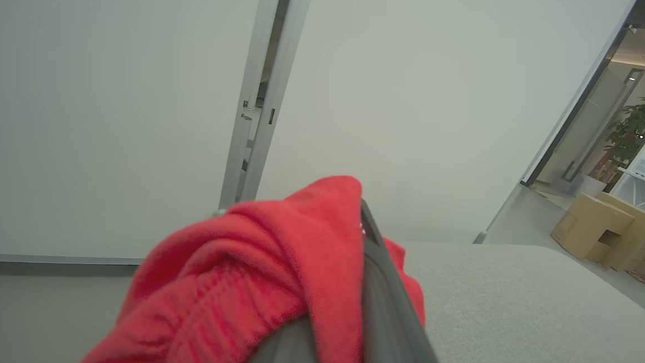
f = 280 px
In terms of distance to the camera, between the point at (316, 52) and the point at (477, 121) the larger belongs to the point at (477, 121).
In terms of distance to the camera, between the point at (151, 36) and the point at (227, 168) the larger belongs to the point at (227, 168).
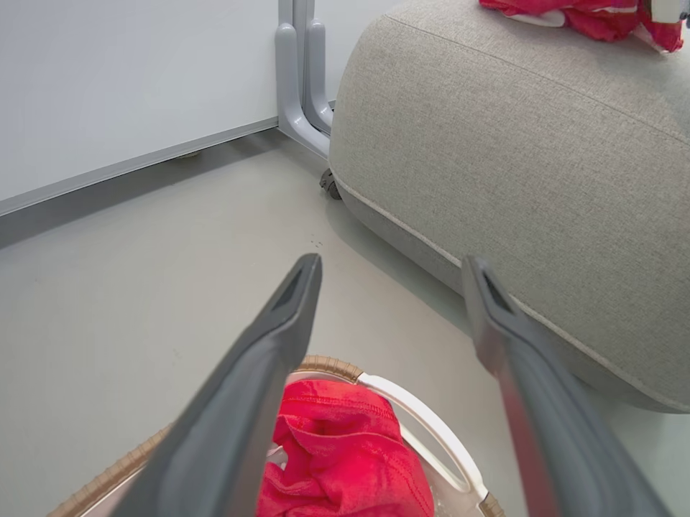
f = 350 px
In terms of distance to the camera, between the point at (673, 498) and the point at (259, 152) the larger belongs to the point at (259, 152).
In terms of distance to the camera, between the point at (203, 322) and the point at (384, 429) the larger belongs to the point at (203, 322).
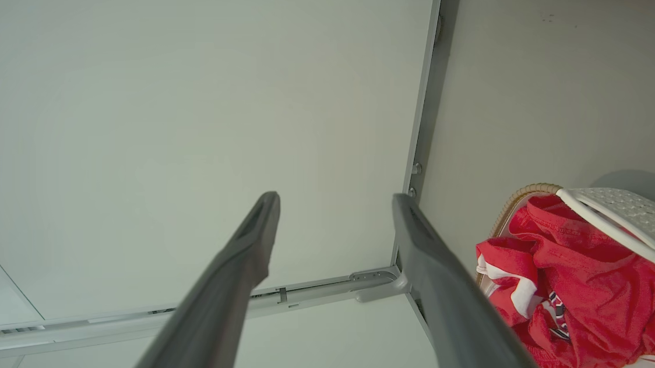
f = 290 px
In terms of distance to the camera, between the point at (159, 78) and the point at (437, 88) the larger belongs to the point at (437, 88).
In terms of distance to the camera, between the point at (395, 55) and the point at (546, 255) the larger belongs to the point at (395, 55).
